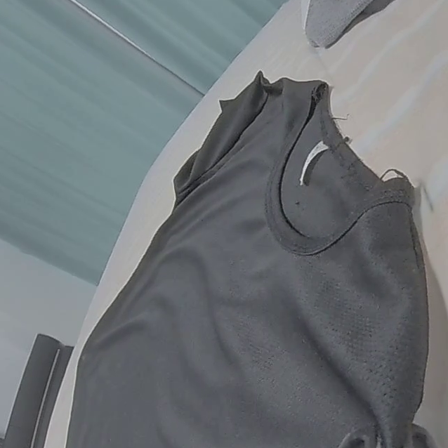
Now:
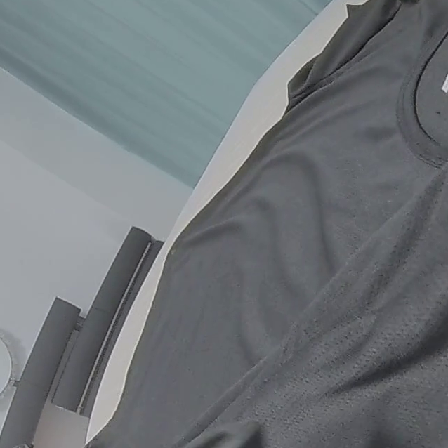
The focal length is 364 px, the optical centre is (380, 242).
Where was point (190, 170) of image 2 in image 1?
[90, 266]
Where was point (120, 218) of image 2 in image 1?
[25, 327]
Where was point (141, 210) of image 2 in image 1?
[45, 314]
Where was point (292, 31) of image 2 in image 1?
[179, 115]
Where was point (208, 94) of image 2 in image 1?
[101, 186]
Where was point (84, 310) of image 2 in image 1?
[1, 430]
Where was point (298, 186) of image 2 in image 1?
[191, 281]
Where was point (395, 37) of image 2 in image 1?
[263, 130]
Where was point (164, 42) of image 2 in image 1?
[53, 136]
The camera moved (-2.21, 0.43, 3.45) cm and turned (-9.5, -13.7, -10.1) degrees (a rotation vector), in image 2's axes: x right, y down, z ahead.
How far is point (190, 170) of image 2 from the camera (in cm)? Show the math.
Same point in image 1: (90, 266)
Lens distortion: too large to triangulate
Estimated depth ≈ 238.1 cm
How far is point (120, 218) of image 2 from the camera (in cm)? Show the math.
Same point in image 1: (25, 327)
Lens distortion: too large to triangulate
Estimated depth ≈ 207.4 cm
